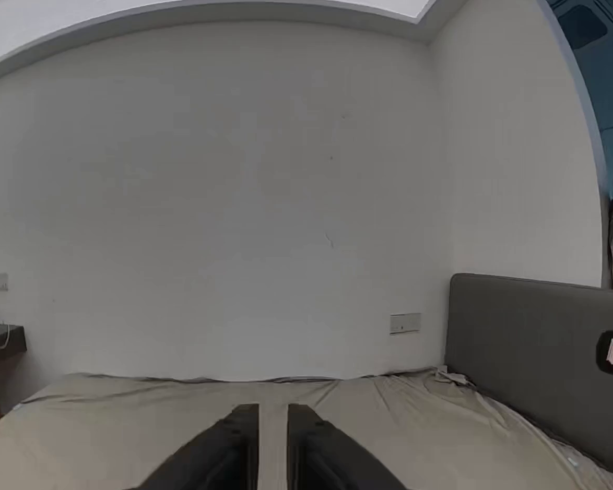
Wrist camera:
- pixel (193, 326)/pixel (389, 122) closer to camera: Pixel (193, 326).
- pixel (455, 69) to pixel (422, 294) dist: 1.2 metres.
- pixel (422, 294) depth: 1.4 metres.
